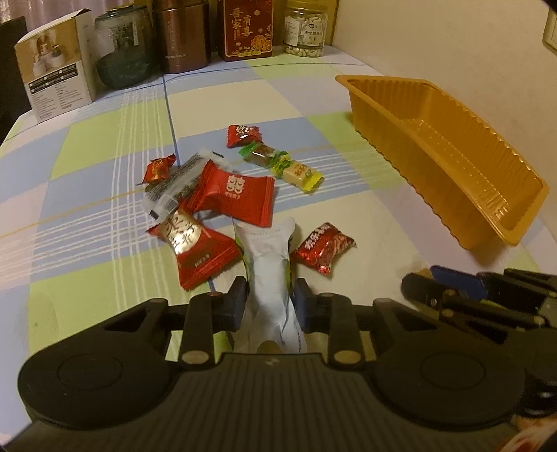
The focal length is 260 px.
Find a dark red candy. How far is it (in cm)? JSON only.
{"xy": [321, 247], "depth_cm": 19.0}
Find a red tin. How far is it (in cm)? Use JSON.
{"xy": [247, 27], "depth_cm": 41.2}
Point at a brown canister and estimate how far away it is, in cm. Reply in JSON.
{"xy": [181, 38], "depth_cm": 37.6}
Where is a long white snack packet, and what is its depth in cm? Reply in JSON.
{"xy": [268, 257], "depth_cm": 15.8}
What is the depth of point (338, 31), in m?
0.554
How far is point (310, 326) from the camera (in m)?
0.099
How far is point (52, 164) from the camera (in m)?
0.256
